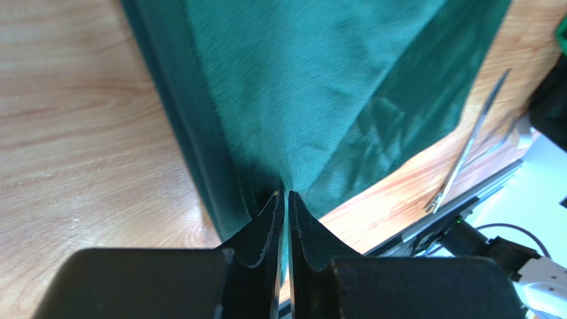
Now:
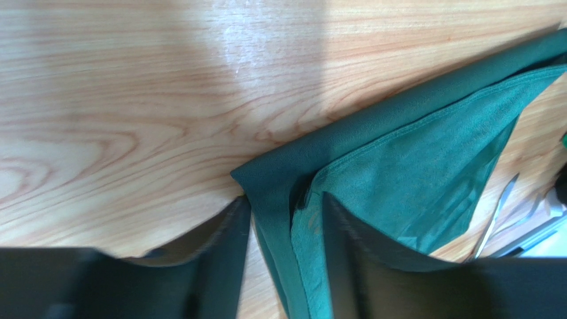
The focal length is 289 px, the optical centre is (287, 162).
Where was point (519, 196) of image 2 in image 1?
[498, 113]
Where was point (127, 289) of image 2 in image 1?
on the gripper
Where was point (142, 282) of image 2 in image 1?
on the gripper
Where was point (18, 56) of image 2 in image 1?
out of view
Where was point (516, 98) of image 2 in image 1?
out of view
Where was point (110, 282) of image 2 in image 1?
on the gripper
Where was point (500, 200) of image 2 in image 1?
[484, 108]
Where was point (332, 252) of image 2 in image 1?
on the gripper
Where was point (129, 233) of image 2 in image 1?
out of view
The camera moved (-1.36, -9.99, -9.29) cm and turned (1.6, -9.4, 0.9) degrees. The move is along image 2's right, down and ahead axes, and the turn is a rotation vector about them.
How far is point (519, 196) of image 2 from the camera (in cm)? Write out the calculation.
In image 1: (498, 113)
Lens distortion: small
Corrected for the turn = (498, 113) rotated by (-1.6, 9.4, -0.9) degrees = (579, 110)
Shift in y = 110 − 196 = -86 px
Pixels from centre = 110 − 162 = -52 px
Depth = (focal length × move down − pixels from centre × move ahead) ÷ shift = (289 × (-9.99) − (-52) × (-9.29)) ÷ (-86) = (-2887.11 − 483.08) ÷ (-86) = -3370.19 ÷ (-86) = 39.2 cm
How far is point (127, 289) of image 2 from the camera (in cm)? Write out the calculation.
In image 1: it moves with the camera, so can't triangulate
Depth ≈ 3.8 cm
